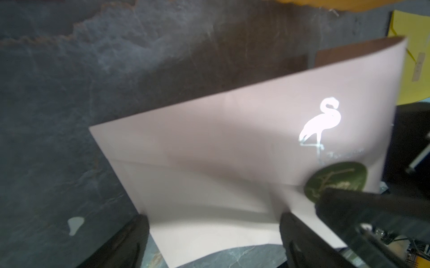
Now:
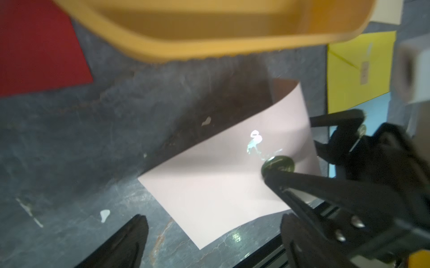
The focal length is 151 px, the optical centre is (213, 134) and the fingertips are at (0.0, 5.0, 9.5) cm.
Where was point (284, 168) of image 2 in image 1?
[348, 185]
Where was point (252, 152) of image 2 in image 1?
[307, 143]
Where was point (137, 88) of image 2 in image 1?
[139, 28]
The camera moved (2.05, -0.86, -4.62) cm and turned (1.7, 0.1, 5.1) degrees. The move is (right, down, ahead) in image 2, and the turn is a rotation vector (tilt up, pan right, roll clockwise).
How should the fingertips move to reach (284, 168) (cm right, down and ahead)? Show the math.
In image 1: (348, 185)
Lens distortion: small
Corrected for the turn = (348, 185) rotated by (-1.7, -0.1, -5.1) degrees = (353, 178)
Parallax in x = 353 - 284 = 69 px
Pixels from centre = 353 - 213 = 140 px
Depth = (focal length * move right - pixels from centre * move ahead) / parallax = (151 * 2.05 - 140 * (-4.62)) / 69 = (309.55 - (-646.8)) / 69 = 956.35 / 69 = 13.9 cm
Right of the camera ~ 6.5 cm
Down from the camera ~ 2.9 cm
Offset = (right, down, depth) - fingertips = (6.5, 2.9, 13.9) - (0.0, 5.0, 9.5) = (6.5, -2.1, 4.4) cm
Would the fingertips close on that exact spot? no
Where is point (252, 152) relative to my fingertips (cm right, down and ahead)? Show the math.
In image 1: (307, 143)
Lens distortion: small
Corrected for the turn = (307, 143) rotated by (-1.7, -0.1, -5.1) degrees = (307, 139)
Parallax in x = 307 - 252 = 55 px
Pixels from centre = 307 - 213 = 94 px
Depth = (focal length * move right - pixels from centre * move ahead) / parallax = (151 * 2.05 - 94 * (-4.62)) / 55 = (309.55 - (-434.28)) / 55 = 743.83 / 55 = 13.5 cm
Right of the camera = (x - centre x) * depth / focal length = (252 - 213) * 13.5 / 151 = 3.5 cm
Down from the camera = (y - centre y) * depth / focal length = (152 - 134) * 13.5 / 151 = 1.6 cm
Offset = (right, down, depth) - fingertips = (3.5, 1.6, 13.5) - (0.0, 5.0, 9.5) = (3.5, -3.4, 4.0) cm
Would the fingertips close on that exact spot? no
